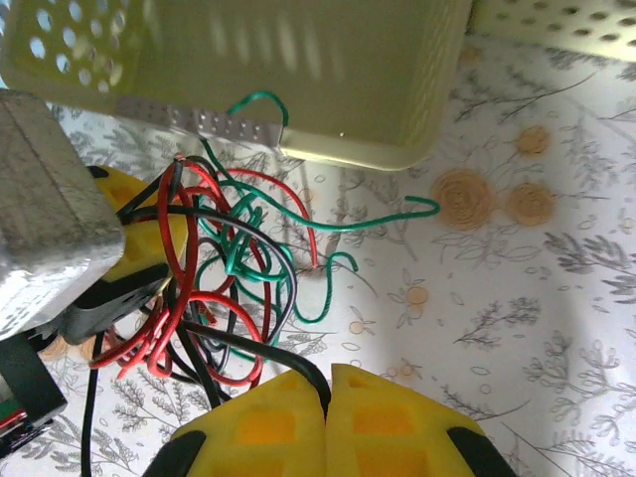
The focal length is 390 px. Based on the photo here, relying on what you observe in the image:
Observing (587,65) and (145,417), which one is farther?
(145,417)

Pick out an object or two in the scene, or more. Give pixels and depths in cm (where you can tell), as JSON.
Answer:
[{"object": "black wire", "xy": [248, 346]}, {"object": "desk", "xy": [517, 328], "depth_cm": 23.3}, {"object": "basket", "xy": [329, 79], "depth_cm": 24.9}]

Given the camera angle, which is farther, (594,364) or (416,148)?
(594,364)

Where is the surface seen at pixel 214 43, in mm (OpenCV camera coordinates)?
(-71, -130, 257)

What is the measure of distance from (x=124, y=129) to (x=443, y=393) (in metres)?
0.271

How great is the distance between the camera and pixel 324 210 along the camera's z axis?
248mm

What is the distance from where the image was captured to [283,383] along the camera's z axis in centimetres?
8.1

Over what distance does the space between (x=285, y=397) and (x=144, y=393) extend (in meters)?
0.224

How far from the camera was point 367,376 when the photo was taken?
0.083 metres

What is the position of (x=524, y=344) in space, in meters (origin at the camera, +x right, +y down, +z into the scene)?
(0.123, 0.064, 0.232)

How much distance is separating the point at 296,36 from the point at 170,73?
0.088 meters

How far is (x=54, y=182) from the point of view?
0.238 ft

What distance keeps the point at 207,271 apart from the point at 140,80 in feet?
0.451

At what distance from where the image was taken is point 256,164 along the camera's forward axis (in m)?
0.254

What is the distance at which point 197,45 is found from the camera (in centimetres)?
25.8

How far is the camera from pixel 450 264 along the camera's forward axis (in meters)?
0.239

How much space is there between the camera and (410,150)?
6.40 inches

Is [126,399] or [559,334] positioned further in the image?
[126,399]
